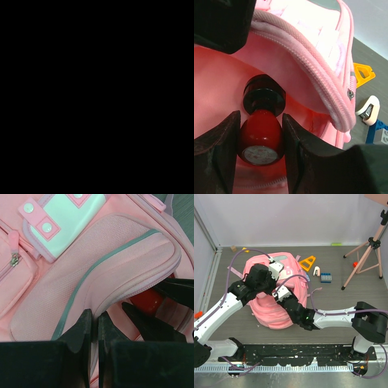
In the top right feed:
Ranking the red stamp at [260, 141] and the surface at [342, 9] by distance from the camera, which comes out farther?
The surface at [342, 9]

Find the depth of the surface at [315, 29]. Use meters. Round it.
0.25 meters

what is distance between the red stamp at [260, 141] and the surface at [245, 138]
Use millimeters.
11 millimeters

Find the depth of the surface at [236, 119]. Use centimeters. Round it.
12 centimeters

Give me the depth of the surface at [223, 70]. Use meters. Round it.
0.17 meters

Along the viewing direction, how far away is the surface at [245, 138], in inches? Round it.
5 inches

